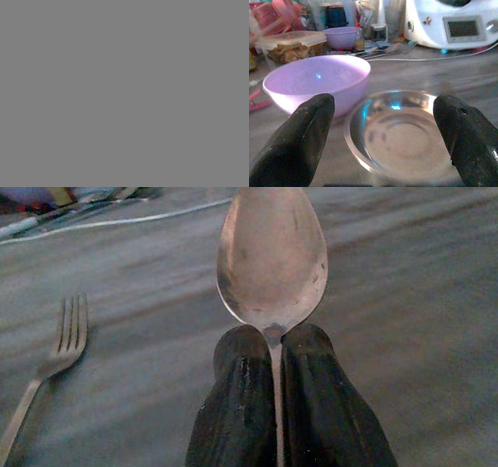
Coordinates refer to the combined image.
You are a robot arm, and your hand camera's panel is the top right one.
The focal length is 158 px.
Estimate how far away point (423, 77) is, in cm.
32.3
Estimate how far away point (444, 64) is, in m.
0.39
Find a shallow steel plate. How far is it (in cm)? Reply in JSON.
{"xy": [399, 132], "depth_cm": 18.8}
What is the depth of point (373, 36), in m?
0.58
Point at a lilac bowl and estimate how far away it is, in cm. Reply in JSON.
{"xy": [318, 82], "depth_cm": 25.2}
